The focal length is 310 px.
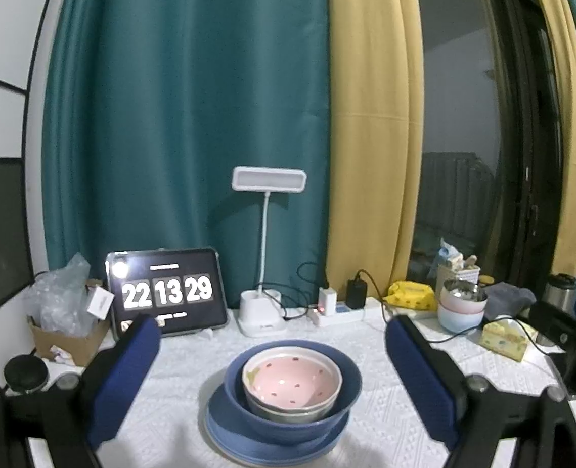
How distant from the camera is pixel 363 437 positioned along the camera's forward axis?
0.357 metres

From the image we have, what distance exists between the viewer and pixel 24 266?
0.427 meters

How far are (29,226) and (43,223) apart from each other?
45 millimetres

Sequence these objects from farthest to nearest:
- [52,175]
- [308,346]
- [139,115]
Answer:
[139,115] → [52,175] → [308,346]

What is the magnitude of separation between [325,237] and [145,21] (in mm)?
680

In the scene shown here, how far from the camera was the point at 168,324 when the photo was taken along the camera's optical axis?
0.576 meters

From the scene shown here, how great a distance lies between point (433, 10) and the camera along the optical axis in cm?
112.2

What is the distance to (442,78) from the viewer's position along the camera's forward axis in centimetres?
121.7

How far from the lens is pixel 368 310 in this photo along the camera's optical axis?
2.402 ft

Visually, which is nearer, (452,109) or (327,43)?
(327,43)

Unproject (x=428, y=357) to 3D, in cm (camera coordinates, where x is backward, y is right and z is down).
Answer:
(-8.4, 4.4, 3.8)

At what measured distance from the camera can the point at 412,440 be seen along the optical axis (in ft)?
1.118

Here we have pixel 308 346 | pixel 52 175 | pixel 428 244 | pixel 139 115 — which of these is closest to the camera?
pixel 308 346

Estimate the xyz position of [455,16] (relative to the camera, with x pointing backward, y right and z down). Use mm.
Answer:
(-1127, 878, -1107)

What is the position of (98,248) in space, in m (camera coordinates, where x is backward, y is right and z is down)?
(-0.630, -0.440, 0.034)

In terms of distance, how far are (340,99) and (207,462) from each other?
725 mm

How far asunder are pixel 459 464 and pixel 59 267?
0.715 meters

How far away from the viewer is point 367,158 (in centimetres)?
68.6

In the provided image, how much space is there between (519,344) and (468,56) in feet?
4.531

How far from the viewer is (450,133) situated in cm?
128.4

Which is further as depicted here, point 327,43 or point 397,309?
point 397,309

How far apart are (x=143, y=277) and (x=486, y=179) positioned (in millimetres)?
1562

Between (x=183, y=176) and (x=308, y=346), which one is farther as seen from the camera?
(x=183, y=176)
